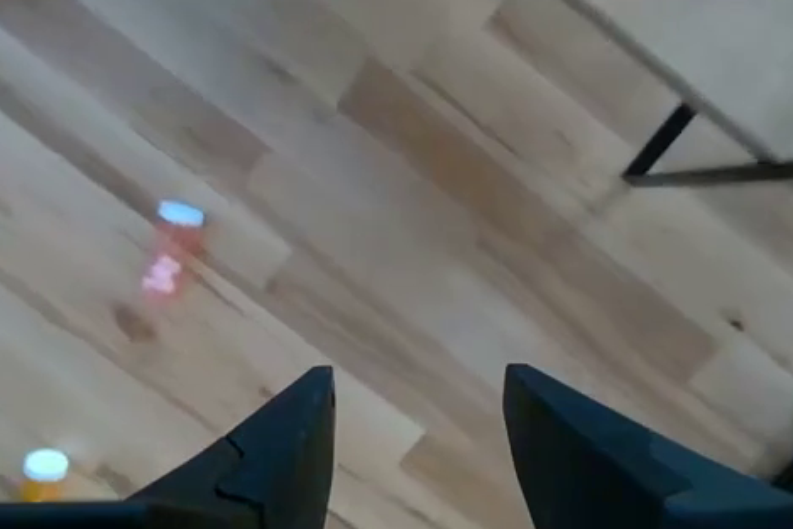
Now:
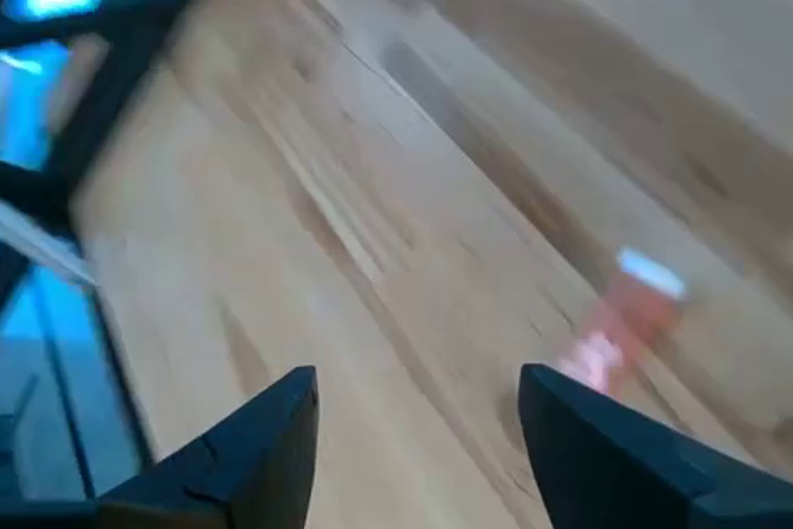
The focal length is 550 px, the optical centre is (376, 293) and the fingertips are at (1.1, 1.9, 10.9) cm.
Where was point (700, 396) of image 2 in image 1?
[229, 279]
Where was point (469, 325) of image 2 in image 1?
[76, 267]
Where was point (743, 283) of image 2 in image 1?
[231, 207]
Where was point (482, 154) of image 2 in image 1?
[42, 131]
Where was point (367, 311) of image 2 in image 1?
out of view
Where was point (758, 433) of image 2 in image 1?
[259, 292]
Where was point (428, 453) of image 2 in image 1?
[75, 364]
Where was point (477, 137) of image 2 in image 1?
[33, 116]
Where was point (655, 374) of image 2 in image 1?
[202, 272]
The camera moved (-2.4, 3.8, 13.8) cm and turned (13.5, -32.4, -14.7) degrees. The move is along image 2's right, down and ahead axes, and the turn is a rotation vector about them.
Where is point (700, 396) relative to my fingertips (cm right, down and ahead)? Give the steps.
Same point in image 1: (229, 279)
Lens distortion: small
Without the rotation = (229, 279) rotated by (-13.5, 32.4, 14.7) degrees = (538, 417)
Parallax in x = 538 − 700 = -162 px
Pixels from centre = 538 − 376 = 162 px
Depth = (focal length × move right − pixels from centre × move ahead) / parallax = (550 × (-2.4) − 162 × 13.8) / (-162) = (-1320 − 2235.6) / (-162) = -3555.6 / (-162) = 21.9 cm
Right of the camera ≈ 13.0 cm
Down from the camera ≈ 4.2 cm
Offset = (right, down, depth) − fingertips = (13.0, 4.2, 21.9) − (1.1, 1.9, 10.9) = (11.9, 2.3, 11.0) cm
Between the fingers? no
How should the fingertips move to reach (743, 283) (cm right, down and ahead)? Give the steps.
Same point in image 1: (231, 207)
Lens distortion: small
Without the rotation = (231, 207) rotated by (-13.5, 32.4, 14.7) degrees = (559, 346)
Parallax in x = 559 − 743 = -184 px
Pixels from centre = 559 − 376 = 183 px
Depth = (focal length × move right − pixels from centre × move ahead) / parallax = (550 × (-2.4) − 183 × 13.8) / (-184) = (-1320 − 2525.4) / (-184) = -3845.4 / (-184) = 20.9 cm
Right of the camera ≈ 14.1 cm
Down from the camera ≈ -0.4 cm
Offset = (right, down, depth) − fingertips = (14.1, -0.4, 20.9) − (1.1, 1.9, 10.9) = (13.0, -2.3, 10.0) cm
Between the fingers? no
